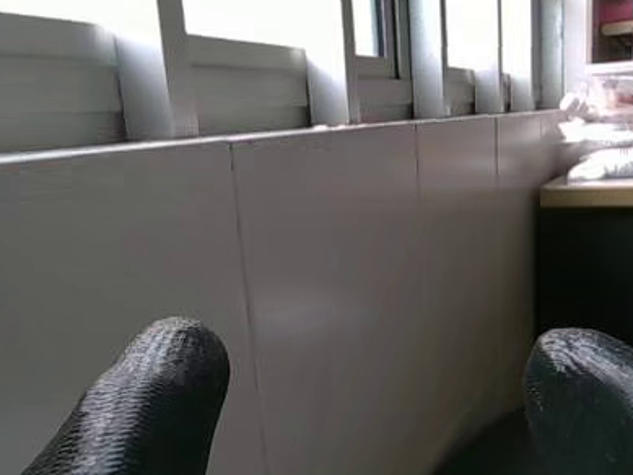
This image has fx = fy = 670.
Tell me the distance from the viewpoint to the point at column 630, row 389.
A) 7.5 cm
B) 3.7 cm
A
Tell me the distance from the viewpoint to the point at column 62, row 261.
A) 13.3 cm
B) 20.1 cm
B
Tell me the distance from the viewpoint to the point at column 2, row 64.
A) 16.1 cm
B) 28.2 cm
B
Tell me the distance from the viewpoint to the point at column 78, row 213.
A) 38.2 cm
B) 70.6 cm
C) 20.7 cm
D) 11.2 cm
C
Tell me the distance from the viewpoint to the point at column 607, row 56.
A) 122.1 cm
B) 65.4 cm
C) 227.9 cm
A
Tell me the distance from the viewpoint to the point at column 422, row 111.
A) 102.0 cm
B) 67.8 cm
B
